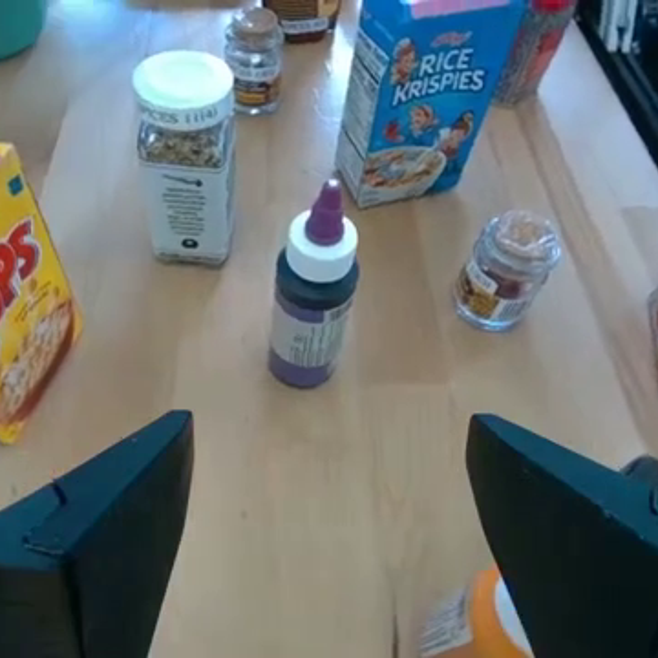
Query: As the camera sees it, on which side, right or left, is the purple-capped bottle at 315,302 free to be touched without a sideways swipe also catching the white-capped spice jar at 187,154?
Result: Right.
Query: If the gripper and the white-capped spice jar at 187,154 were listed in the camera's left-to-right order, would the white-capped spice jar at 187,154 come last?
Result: No.
